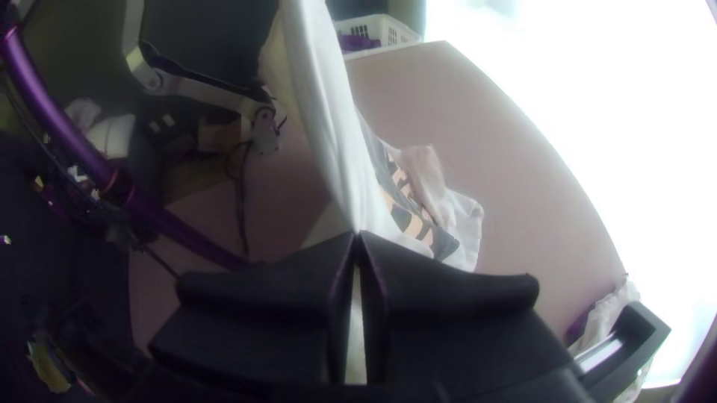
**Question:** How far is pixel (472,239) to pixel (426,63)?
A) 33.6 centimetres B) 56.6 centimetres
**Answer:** B) 56.6 centimetres

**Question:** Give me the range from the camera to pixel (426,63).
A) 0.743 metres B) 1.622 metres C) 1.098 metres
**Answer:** A) 0.743 metres

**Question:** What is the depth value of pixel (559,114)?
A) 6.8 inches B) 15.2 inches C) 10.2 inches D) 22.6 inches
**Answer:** D) 22.6 inches

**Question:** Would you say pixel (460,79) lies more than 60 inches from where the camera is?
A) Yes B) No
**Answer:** B) No

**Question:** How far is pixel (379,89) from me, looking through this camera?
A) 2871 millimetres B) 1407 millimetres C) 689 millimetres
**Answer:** C) 689 millimetres

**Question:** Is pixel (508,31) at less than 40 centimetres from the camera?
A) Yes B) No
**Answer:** B) No

